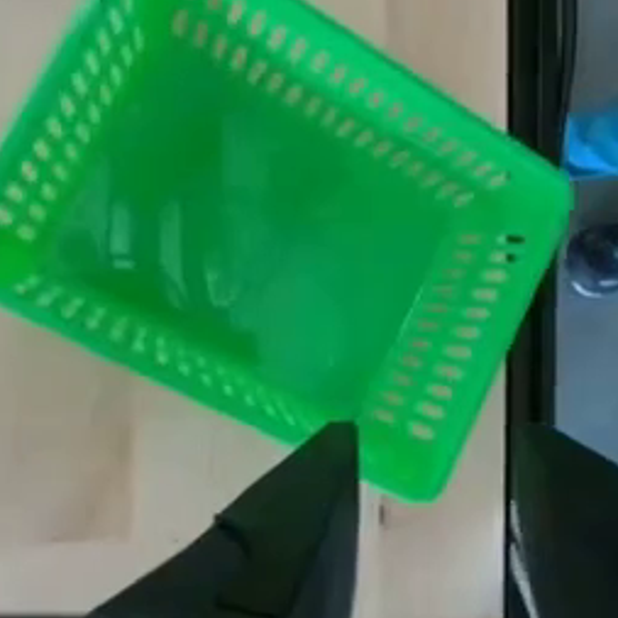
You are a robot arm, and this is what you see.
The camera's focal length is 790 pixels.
The green basket width? 15 cm
Compute the depth of the green basket in camera coordinates. 29 cm
